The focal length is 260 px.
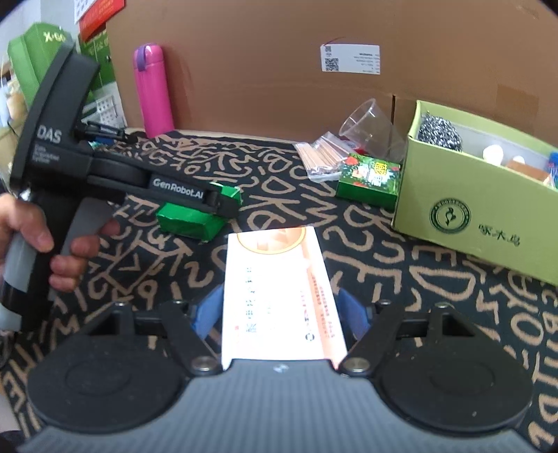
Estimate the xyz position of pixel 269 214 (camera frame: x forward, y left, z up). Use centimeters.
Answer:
(24.6, 1.0, 1.1)

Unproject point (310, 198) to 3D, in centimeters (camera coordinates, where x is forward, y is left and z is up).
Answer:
(26.2, -3.0, 2.8)

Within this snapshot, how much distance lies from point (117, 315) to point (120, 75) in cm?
69.1

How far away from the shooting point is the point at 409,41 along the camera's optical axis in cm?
22.5

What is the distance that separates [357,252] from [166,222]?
169 millimetres

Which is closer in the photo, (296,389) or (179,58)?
(296,389)

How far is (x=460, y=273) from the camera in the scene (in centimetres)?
17.2

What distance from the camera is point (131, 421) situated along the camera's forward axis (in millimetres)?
32

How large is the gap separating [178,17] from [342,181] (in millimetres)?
425

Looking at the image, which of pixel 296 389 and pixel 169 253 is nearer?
pixel 296 389

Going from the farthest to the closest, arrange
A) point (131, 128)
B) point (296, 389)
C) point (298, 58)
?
point (131, 128), point (298, 58), point (296, 389)

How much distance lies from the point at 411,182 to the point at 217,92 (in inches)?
14.53

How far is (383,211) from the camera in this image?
0.24 metres

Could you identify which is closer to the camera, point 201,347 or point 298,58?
point 201,347

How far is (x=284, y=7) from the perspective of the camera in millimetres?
262

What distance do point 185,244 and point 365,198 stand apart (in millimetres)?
176

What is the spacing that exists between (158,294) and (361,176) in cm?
21.5

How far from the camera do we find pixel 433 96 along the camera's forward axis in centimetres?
25.5

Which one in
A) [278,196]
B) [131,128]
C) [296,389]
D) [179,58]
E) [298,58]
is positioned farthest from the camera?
[131,128]

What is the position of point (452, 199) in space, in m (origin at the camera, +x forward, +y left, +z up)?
(0.167, -0.131, 0.021)

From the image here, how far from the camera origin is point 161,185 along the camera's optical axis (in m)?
0.13

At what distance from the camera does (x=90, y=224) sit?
0.14 m

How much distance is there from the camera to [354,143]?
0.30 metres
